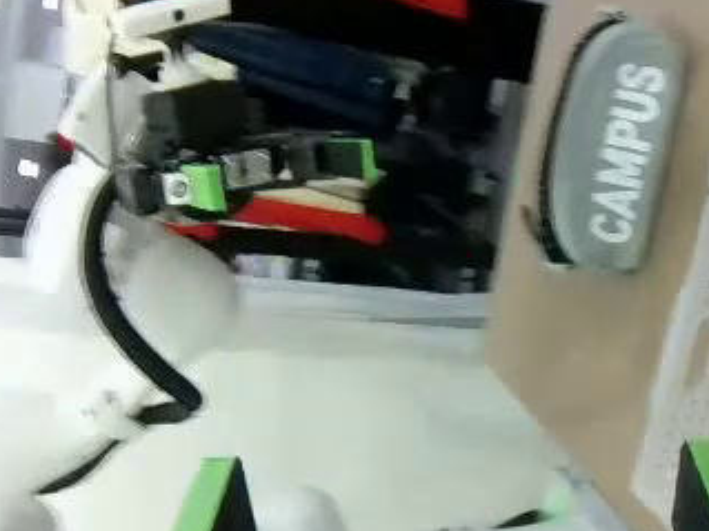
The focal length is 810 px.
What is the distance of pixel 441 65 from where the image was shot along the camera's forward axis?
1863 mm

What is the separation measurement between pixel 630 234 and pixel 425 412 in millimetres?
1403

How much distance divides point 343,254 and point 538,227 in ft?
5.20

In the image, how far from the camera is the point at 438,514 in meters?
2.10

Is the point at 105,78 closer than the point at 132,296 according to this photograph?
Yes

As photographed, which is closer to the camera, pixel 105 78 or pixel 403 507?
pixel 105 78

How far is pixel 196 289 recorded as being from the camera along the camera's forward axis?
635 millimetres

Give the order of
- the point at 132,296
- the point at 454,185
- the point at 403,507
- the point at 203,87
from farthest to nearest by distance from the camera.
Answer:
the point at 454,185 > the point at 403,507 > the point at 132,296 > the point at 203,87

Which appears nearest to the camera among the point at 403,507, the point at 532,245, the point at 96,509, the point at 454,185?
the point at 532,245

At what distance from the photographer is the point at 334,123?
1.83m

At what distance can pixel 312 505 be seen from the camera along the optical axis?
0.86 meters

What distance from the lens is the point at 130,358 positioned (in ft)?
1.82

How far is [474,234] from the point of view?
3108 mm

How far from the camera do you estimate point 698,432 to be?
502mm

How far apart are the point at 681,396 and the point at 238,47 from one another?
1.40m

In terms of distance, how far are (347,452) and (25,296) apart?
0.87 m

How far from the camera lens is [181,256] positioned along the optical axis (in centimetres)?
62.9

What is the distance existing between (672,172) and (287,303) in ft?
5.33

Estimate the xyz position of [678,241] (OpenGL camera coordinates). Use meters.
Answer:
(0.257, 0.018, -0.605)

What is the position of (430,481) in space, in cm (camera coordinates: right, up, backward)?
(18.9, -56.4, -205.5)

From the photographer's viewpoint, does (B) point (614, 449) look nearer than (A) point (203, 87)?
No

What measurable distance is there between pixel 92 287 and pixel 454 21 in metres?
1.43

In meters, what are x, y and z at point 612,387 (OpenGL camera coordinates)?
(0.226, -0.110, -0.684)
